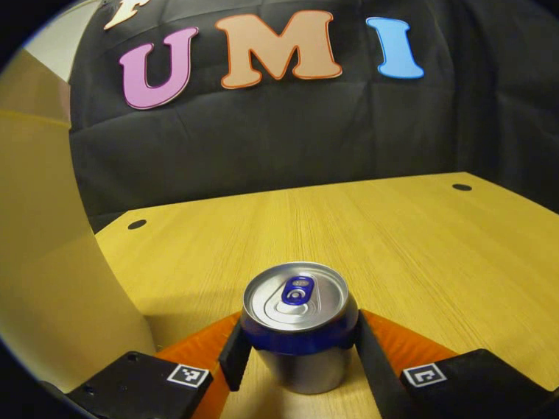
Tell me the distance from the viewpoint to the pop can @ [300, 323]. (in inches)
around 3.8 inches
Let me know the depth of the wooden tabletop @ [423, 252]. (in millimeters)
around 267 millimeters
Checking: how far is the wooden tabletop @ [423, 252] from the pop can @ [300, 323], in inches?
around 9.9 inches
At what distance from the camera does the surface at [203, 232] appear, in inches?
around 16.9 inches
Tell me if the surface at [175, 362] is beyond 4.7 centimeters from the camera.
yes
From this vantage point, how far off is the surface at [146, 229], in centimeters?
around 47.7 centimeters
